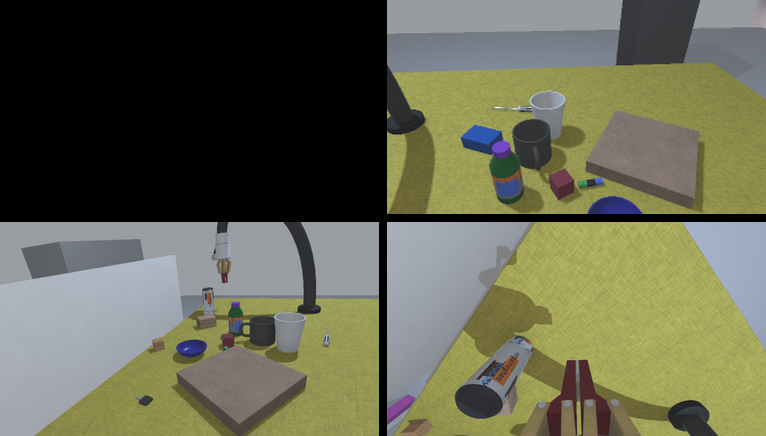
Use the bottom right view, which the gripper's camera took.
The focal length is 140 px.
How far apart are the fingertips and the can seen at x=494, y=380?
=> roughly 0.104 m
